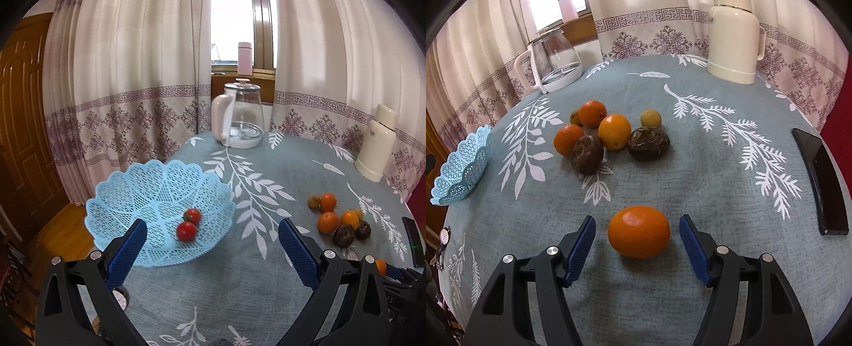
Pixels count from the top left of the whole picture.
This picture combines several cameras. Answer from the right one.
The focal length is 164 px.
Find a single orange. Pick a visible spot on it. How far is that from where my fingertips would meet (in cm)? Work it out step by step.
Where the fingertips would meet: pixel (639, 220), depth ≈ 12.9 cm
Single orange: pixel (639, 231), depth ≈ 9.3 cm
Ahead = object depth − fingertip depth = 9.3 − 12.9 = -3.6 cm
Right of the fingertips ≈ 0.0 cm
Down from the fingertips ≈ -0.3 cm
Straight-line distance = √(ahead² + right² + down²) = √((-3.6)² + 0.0² + (-0.3)²) = 3.6 cm
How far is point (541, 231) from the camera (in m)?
0.131
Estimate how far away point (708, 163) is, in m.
0.151
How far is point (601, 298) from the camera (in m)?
0.091
